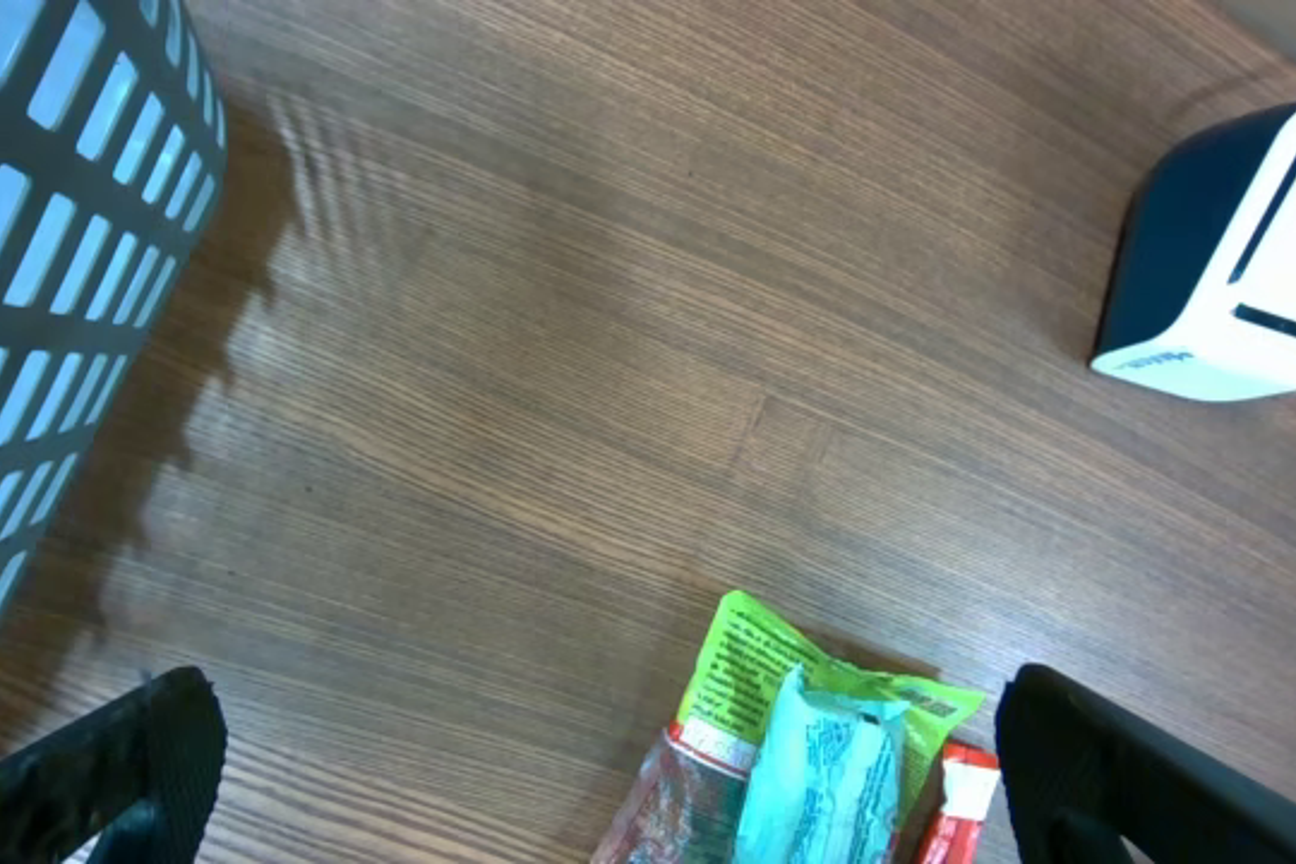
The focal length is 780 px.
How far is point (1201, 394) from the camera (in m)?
0.38
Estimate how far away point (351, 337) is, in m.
0.32
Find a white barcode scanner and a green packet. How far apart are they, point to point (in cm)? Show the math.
White barcode scanner: at (1244, 289), depth ≈ 32.3 cm
Green packet: at (752, 646), depth ≈ 33.6 cm
Gap across the image ≈ 25.5 cm
Depth gap = 33.6 - 32.3 = 1.3 cm
Distance = sqrt(gap across the image^2 + depth gap^2) = sqrt(25.5^2 + 1.3^2) = 25.5 cm
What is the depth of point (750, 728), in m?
0.33
